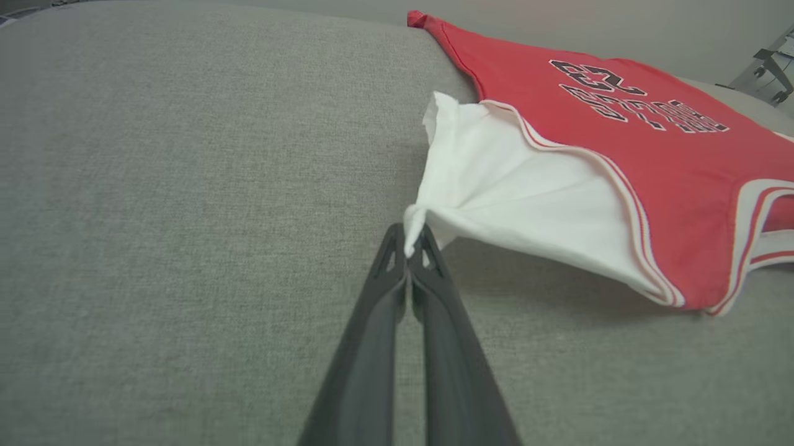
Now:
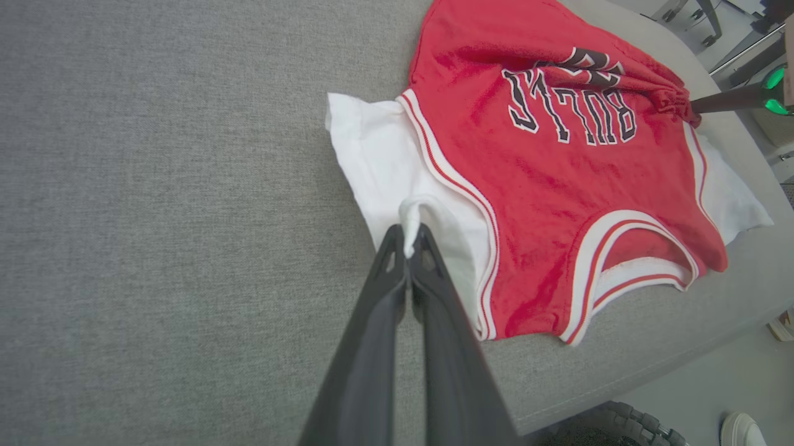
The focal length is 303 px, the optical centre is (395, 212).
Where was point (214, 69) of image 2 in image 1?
[347, 197]
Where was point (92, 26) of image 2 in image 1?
[233, 161]
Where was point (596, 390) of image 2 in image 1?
out of view
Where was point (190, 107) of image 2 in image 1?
[327, 240]
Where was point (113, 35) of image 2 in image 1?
[252, 168]
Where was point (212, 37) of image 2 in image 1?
[343, 164]
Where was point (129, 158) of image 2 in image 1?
[269, 304]
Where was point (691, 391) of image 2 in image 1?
out of view
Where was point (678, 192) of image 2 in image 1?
out of view
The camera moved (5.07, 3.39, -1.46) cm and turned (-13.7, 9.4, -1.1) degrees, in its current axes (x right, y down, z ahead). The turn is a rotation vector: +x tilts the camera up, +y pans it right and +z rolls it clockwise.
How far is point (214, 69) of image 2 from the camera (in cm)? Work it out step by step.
Match in image 1: (347, 197)
Lens distortion: small
Without the rotation = (347, 197) rotated by (13.7, -9.4, 1.1) degrees = (292, 118)
Parallax in x = 292 − 214 = 78 px
Pixels from centre = 292 − 395 = -103 px
Depth = (focal length × move right − pixels from centre × move ahead) / parallax = (303 × 5.07 − (-103) × (-1.46)) / 78 = (1536.21 − 150.38) / 78 = 1385.83 / 78 = 17.8 cm
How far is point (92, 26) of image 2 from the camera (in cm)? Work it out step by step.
Match in image 1: (233, 161)
Lens distortion: too large to triangulate
Depth ≈ 15.7 cm
